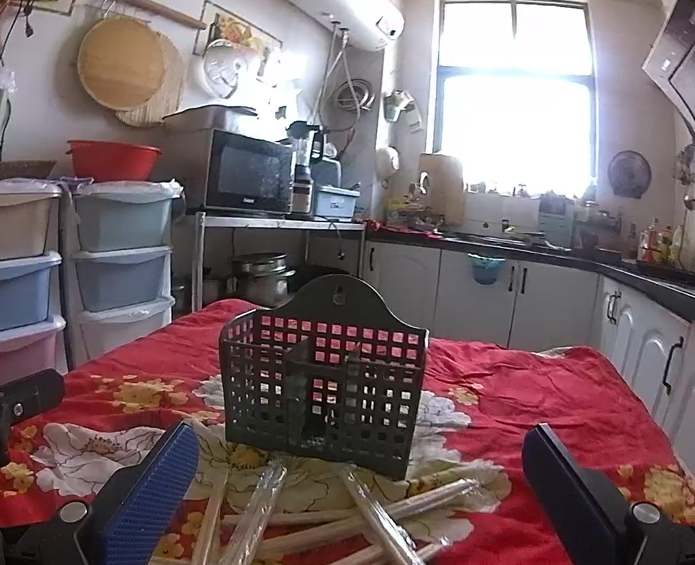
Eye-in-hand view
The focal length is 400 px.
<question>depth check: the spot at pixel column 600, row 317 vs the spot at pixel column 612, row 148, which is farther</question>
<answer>The spot at pixel column 612, row 148.</answer>
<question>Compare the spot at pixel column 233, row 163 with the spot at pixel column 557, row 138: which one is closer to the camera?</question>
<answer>The spot at pixel column 233, row 163.</answer>
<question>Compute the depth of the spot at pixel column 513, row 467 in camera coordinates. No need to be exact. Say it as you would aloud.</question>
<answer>Thirty-two centimetres.</answer>
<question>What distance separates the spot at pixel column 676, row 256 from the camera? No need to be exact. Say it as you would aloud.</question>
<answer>One hundred fifty-three centimetres.</answer>
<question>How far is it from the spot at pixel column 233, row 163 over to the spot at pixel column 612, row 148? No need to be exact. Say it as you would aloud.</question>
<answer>Two hundred twenty centimetres.</answer>
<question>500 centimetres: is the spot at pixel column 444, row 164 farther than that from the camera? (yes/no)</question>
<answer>No.</answer>
